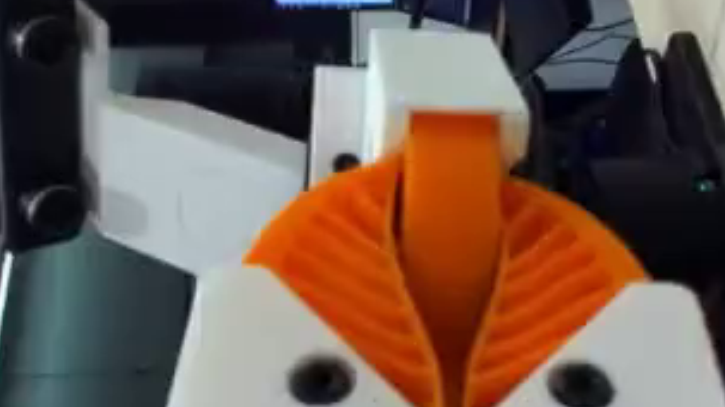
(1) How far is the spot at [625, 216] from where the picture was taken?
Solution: Roughly 15.1 in
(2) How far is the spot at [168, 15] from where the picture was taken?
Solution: Roughly 137.7 in
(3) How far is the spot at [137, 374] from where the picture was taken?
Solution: Roughly 130.6 in
